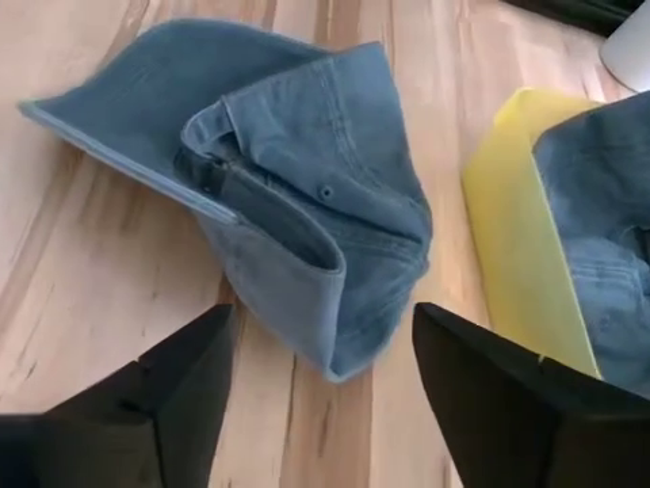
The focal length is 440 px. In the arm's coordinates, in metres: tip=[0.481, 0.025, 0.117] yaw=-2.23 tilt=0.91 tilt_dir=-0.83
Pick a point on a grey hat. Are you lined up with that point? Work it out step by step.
Grey hat: at (247, 119)
Spot straight below the gripper: (257, 406)
Gap right in the image ≈ -0.018 m
Gap up in the image ≈ 0.153 m
Image right, in the arm's axes = (cos(yaw), sin(yaw)) = (cos(-2.23), sin(-2.23)) = (-0.612, -0.790)
Image up, in the arm's axes = (-sin(yaw), cos(yaw)) = (0.790, -0.612)
Move = gap right × image right + gap up × image up = -0.018 × (-0.612, -0.790) + 0.153 × (0.790, -0.612) = (0.132, -0.079) m
Goal = tip + move = (0.481, 0.025) + (0.132, -0.079) = (0.613, -0.054) m
Length of the move = √(0.132² + (-0.079)²) = 0.154 m
Lined up (within 0.02 m)? 0.154 ≥ 0.02, so no
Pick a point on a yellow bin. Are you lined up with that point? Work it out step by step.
Yellow bin: at (535, 316)
Spot straight below the gripper: (257, 406)
Gap right in the image ≈ 0.139 m
Gap up in the image ≈ 0.044 m
Image right, in the arm's axes = (cos(yaw), sin(yaw)) = (cos(-2.23), sin(-2.23)) = (-0.612, -0.790)
Image up, in the arm's axes = (-sin(yaw), cos(yaw)) = (0.790, -0.612)
Move = gap right × image right + gap up × image up = 0.139 × (-0.612, -0.790) + 0.044 × (0.790, -0.612) = (-0.050, -0.137) m
Goal = tip + move = (0.481, 0.025) + (-0.050, -0.137) = (0.431, -0.112) m
Length of the move = √((-0.050)² + (-0.137)²) = 0.146 m
Lined up (within 0.02 m)? 0.146 ≥ 0.02, so no
